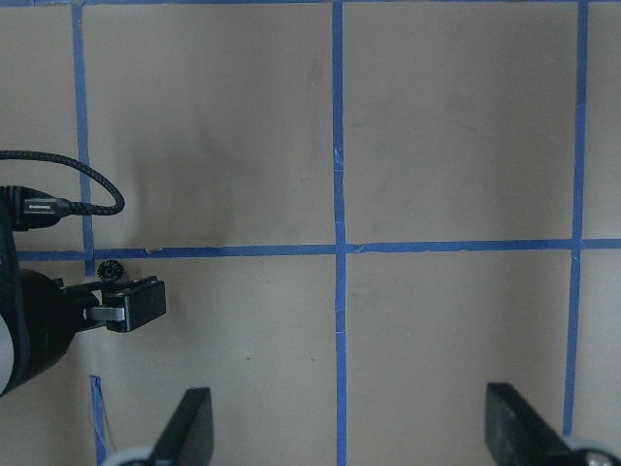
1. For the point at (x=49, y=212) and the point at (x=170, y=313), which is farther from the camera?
The point at (x=170, y=313)
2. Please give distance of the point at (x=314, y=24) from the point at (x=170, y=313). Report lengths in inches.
Around 12.3 in
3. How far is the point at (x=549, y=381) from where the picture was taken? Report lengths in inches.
Around 18.3 in
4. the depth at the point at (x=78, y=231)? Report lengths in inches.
Around 17.1 in
